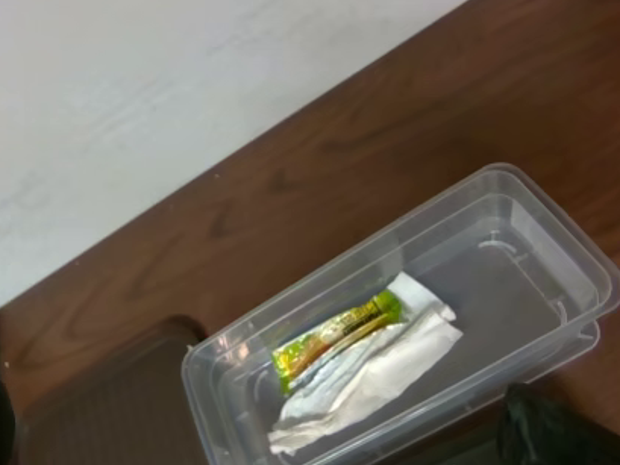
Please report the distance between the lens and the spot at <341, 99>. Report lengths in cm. I'd estimate 60.5 centimetres.
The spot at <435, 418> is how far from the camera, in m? 0.422 metres.
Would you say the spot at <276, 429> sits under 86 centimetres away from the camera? Yep.
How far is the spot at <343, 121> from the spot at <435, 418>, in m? approx 0.338 metres
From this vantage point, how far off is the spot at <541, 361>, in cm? About 41.0 centimetres.
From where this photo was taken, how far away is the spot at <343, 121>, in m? The camera is 0.590 metres from the spot at <343, 121>.
